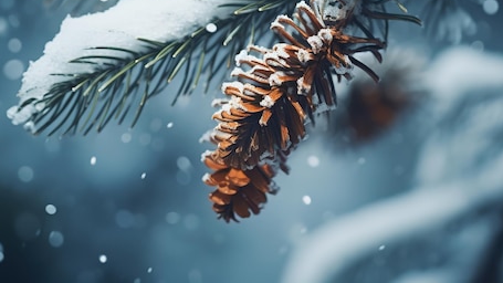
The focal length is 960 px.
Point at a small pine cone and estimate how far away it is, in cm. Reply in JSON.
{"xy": [239, 188], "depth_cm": 37.3}
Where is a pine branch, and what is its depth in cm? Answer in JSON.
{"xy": [157, 66], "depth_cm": 38.6}
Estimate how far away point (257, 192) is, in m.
0.375
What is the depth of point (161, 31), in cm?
36.8
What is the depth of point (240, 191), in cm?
37.4
